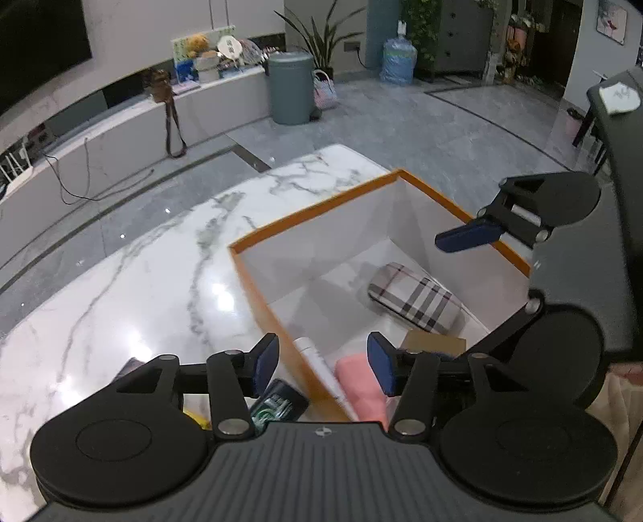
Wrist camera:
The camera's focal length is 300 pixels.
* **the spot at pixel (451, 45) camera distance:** 1.996 m
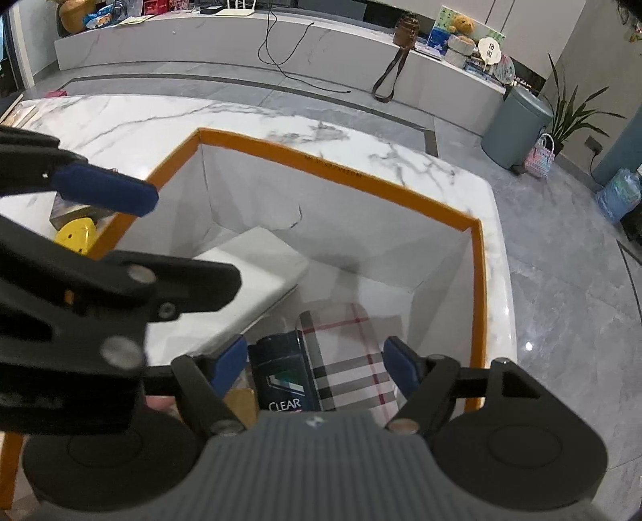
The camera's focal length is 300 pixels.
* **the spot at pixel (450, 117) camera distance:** 1.341 m
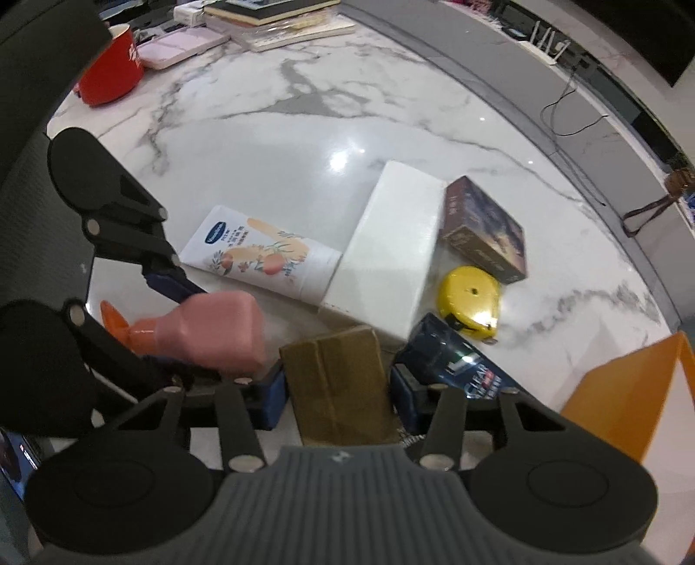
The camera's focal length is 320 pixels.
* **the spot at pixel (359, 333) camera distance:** 0.130 m
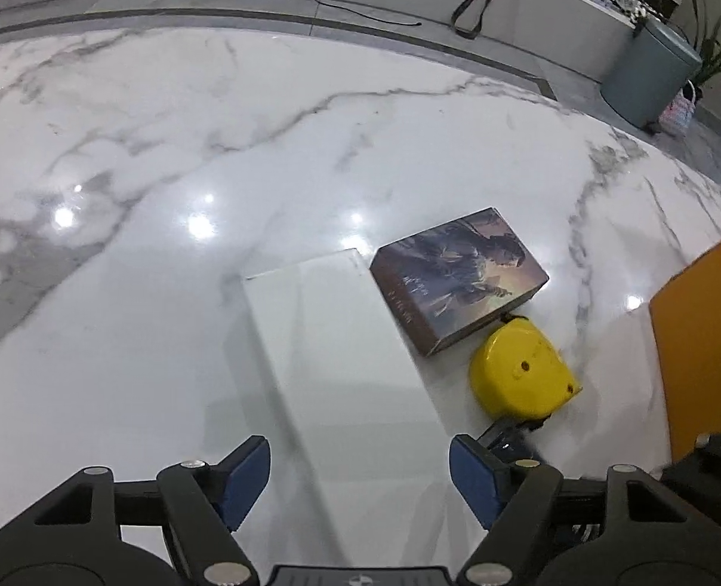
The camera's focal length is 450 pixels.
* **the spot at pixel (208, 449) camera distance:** 0.180 m
